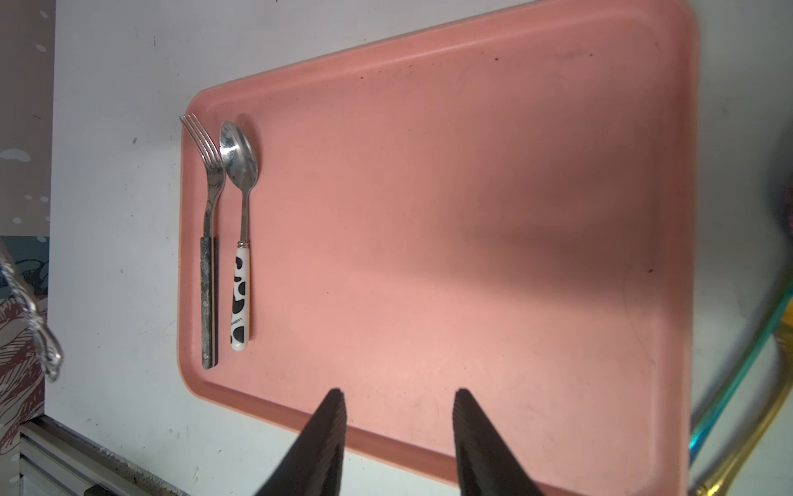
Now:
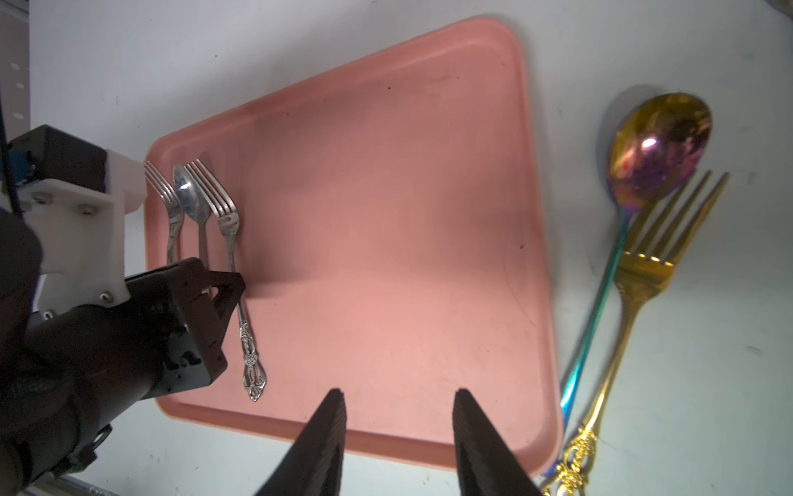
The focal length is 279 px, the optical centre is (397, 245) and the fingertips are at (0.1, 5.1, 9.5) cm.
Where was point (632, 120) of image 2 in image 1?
out of view
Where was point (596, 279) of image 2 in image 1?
[743, 322]
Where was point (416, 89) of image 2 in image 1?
[532, 64]
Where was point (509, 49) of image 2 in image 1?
[670, 25]
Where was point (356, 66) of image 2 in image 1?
[459, 28]
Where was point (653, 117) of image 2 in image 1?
out of view
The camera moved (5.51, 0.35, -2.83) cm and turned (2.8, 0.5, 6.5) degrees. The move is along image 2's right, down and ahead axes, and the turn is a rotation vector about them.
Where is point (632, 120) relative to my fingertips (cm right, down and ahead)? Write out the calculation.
In image 1: out of view, so can't triangulate
Estimated depth ≈ 14.5 cm
Right of the camera ≈ 12.2 cm
Down from the camera ≈ -6.1 cm
Offset = (right, down, depth) - fingertips = (12.2, -6.1, 14.5) - (0.1, 5.1, 9.5) = (12.1, -11.2, 5.0) cm
Is that point where the fingertips would close? no
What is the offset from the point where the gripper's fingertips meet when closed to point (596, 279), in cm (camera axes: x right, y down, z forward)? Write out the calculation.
In image 1: (743, 322)
Lens distortion: small
With the camera's turn undone = (743, 322) rotated by (-2.8, -0.5, -6.5) degrees = (748, 296)
Parallax in x = 748 - 596 = 152 px
Pixels from centre = 748 - 397 = 351 px
Depth = (focal length · move right - pixels from centre · move ahead) / parallax = (279 · 5.51 - 351 · (-2.83)) / 152 = (1537.29 - (-993.33)) / 152 = 2530.62 / 152 = 16.6 cm
Right of the camera = (x - centre x) · depth / focal length = (596 - 397) · 16.6 / 279 = 11.8 cm
Down from the camera = (y - centre y) · depth / focal length = (279 - 245) · 16.6 / 279 = 2.0 cm
Offset = (right, down, depth) - fingertips = (11.8, 2.0, 16.6) - (0.1, 5.1, 9.5) = (11.7, -3.1, 7.1) cm
Is that point where the fingertips would close? no
